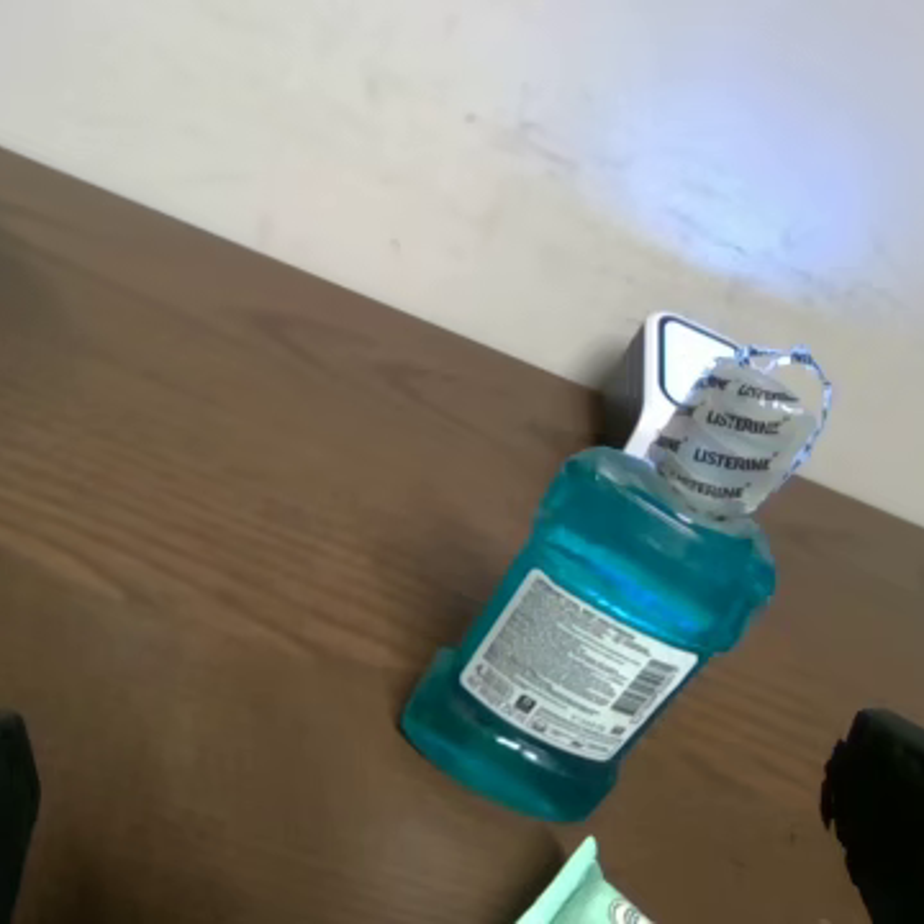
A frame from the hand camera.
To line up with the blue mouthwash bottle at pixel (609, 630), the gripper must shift right.
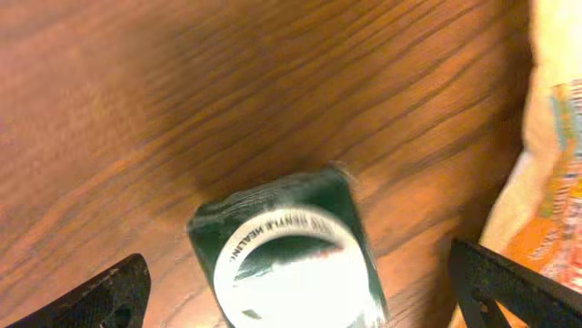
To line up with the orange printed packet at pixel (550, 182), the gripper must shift right.
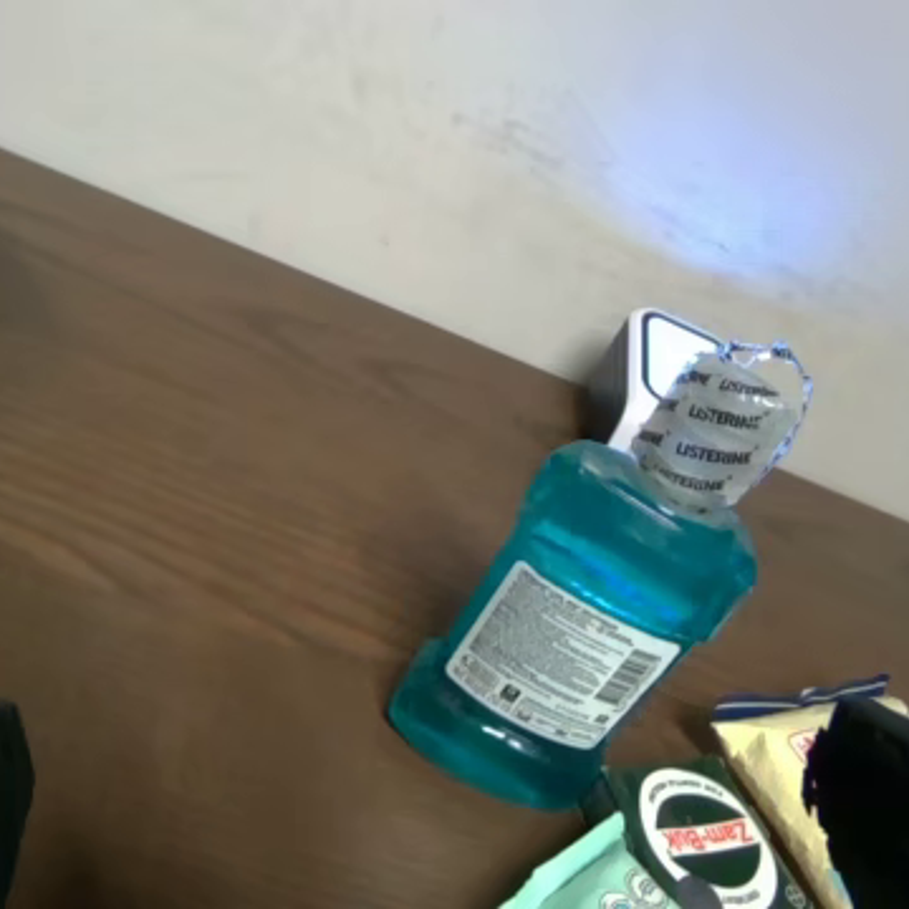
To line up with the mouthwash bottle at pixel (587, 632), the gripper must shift right.
